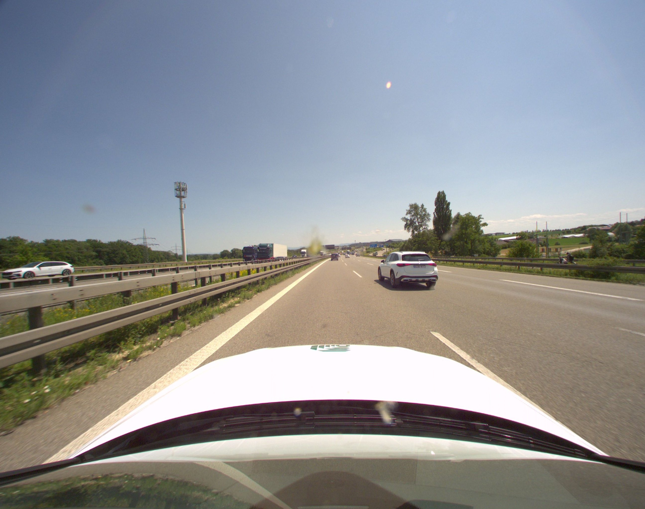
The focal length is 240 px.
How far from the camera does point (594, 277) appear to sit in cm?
1283

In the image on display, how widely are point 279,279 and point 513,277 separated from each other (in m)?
13.8

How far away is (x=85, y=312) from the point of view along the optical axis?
5.31 metres

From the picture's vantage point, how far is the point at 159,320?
5.48m

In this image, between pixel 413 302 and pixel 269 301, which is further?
pixel 269 301

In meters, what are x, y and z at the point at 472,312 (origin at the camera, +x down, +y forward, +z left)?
(1.49, 6.17, -3.71)

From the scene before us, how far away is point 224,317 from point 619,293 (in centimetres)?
1320

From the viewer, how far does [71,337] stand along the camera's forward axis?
3113 mm

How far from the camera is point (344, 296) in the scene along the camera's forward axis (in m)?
8.72

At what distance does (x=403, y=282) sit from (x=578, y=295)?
5.69m

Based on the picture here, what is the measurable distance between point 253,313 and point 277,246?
1851 inches

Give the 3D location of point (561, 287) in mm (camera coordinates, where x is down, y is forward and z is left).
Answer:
(1424, 10005, -9730)

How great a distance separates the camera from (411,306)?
6855 mm

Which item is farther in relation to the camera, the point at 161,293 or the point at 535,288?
the point at 535,288

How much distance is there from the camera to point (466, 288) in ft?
33.5

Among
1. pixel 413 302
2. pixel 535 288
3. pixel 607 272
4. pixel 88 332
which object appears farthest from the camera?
pixel 607 272

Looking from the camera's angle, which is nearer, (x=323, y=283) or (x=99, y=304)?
(x=99, y=304)

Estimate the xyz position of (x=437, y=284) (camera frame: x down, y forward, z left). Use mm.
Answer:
(1179, 9011, -4118)

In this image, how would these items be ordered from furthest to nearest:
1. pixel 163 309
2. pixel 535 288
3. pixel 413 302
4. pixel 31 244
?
pixel 31 244 > pixel 535 288 > pixel 413 302 > pixel 163 309

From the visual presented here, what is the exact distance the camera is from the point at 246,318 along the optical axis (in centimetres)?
610

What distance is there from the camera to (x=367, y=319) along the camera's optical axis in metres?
5.60

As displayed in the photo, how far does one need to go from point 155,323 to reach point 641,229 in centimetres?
11140

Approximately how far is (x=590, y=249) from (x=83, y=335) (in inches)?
4628
